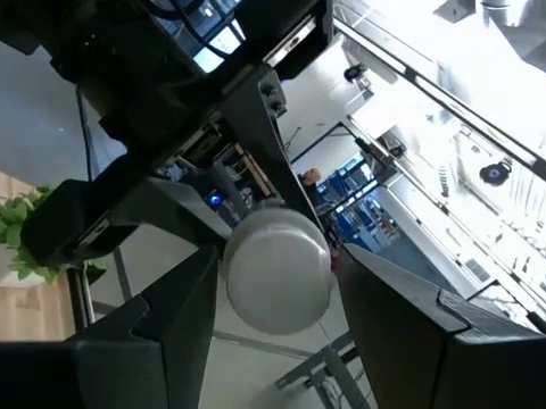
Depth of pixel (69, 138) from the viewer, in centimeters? The camera is 288.4 cm from pixel (69, 138).
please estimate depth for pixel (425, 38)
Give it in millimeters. It's roughly 4008 mm from the lens.
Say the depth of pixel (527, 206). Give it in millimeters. It's roughly 4348 mm from the lens.
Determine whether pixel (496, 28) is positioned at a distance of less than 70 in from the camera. no
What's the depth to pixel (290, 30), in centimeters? The depth is 16.3 cm.
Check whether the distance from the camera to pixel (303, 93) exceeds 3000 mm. yes
